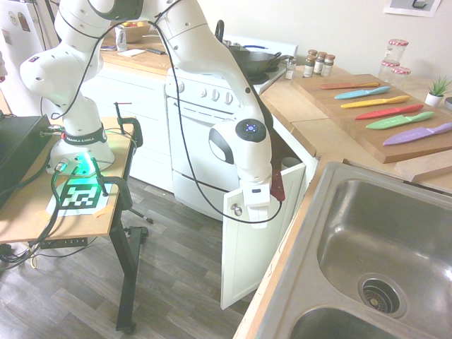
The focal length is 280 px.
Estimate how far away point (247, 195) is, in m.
0.67
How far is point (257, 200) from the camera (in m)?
0.66
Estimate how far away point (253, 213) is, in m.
0.68
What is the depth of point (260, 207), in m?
0.67
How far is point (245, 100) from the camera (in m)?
0.71
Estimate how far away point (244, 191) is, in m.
0.68
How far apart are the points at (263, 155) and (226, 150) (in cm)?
8.9
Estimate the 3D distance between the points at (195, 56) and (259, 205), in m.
0.37
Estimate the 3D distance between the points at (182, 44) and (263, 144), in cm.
26.7
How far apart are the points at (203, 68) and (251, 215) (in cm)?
35.9
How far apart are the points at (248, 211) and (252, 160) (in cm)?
13.3
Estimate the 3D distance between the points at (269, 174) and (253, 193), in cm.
5.9
